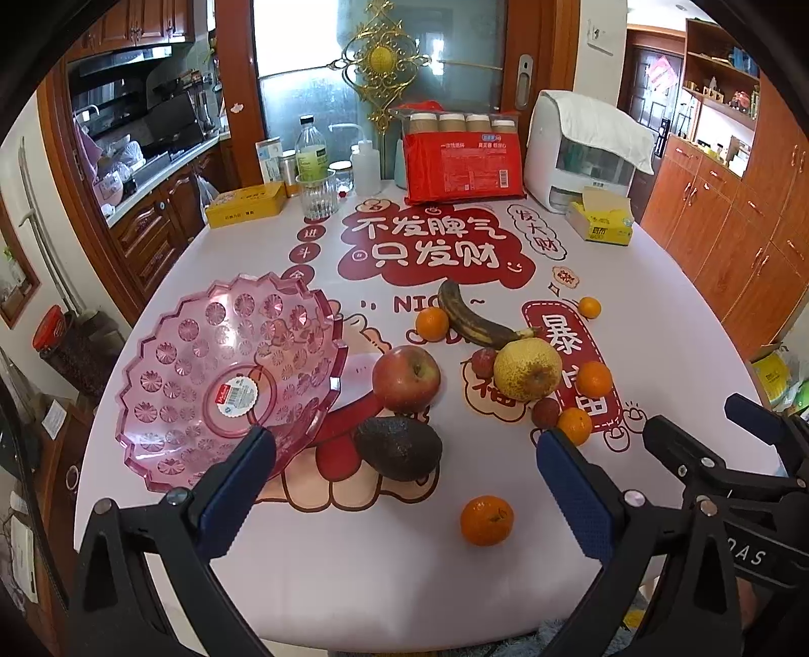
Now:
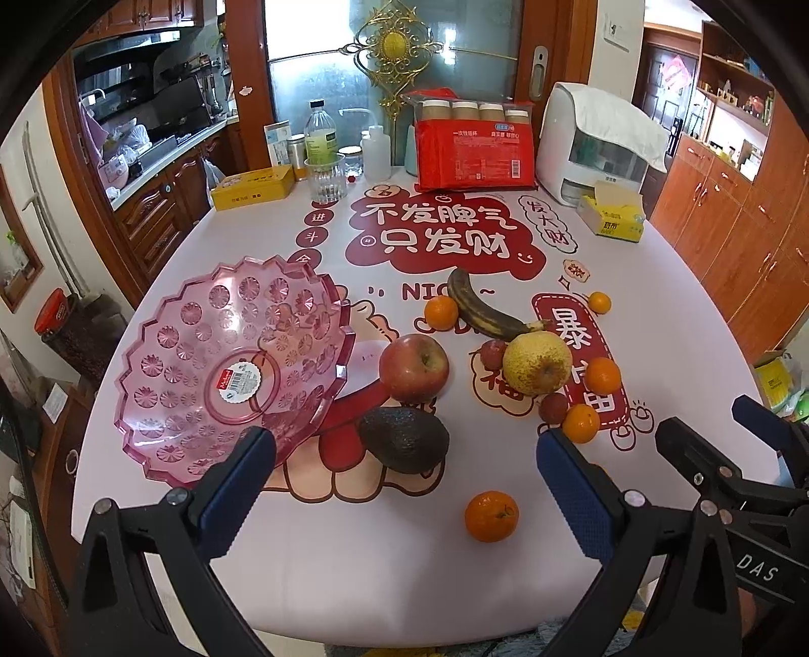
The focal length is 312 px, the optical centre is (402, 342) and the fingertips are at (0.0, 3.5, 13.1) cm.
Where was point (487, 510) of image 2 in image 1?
[482, 514]
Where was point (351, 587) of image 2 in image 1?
[351, 596]
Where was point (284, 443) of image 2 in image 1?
[281, 454]
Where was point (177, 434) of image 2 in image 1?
[177, 448]
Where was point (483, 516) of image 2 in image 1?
[477, 520]
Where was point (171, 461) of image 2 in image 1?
[171, 474]
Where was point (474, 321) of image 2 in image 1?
[464, 331]
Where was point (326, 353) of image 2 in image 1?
[321, 366]
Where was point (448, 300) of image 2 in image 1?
[439, 311]
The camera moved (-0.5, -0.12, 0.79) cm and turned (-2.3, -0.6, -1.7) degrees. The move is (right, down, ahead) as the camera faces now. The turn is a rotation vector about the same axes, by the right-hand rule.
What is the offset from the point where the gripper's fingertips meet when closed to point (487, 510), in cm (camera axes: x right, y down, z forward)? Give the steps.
Match in image 1: (482, 514)
Lens distortion: too large to triangulate
Depth by eye: about 21.1 cm
Right of the camera: about 6.6 cm
Down from the camera: about 13.1 cm
Offset = (right, down, depth) - fingertips = (6.6, 13.1, 21.1) - (0.0, 3.5, 13.1) = (6.6, 9.6, 8.0) cm
Between the fingers? no
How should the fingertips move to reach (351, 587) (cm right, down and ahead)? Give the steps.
Match in image 1: (351, 596)
Lens distortion: too large to triangulate
Depth by eye: about 19.8 cm
Right of the camera: about -4.3 cm
Down from the camera: about 20.4 cm
Offset = (right, down, depth) - fingertips = (-4.3, 20.4, 19.8) - (0.0, 3.5, 13.1) = (-4.3, 16.9, 6.7) cm
Between the fingers? no
